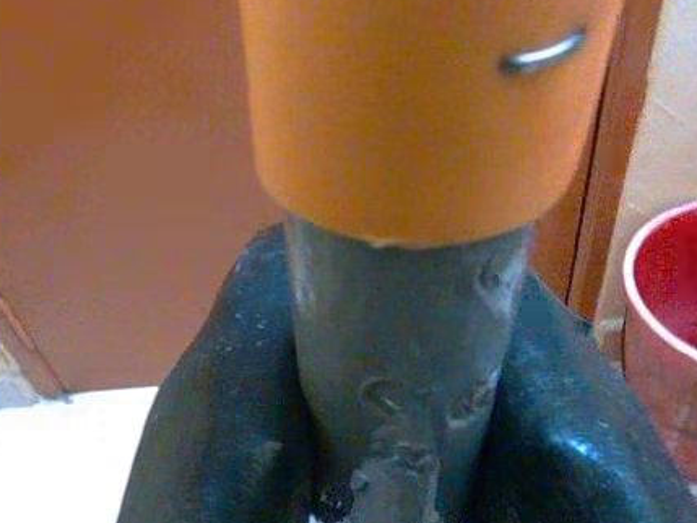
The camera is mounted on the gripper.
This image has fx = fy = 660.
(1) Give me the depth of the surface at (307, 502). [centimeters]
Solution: 7.1
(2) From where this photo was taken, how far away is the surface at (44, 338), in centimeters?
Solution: 93.9
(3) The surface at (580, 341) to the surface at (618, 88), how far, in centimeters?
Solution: 69.7
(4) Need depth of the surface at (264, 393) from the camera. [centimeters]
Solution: 6.2
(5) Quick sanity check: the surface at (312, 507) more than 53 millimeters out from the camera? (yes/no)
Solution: yes
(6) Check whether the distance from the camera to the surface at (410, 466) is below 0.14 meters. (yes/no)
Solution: yes
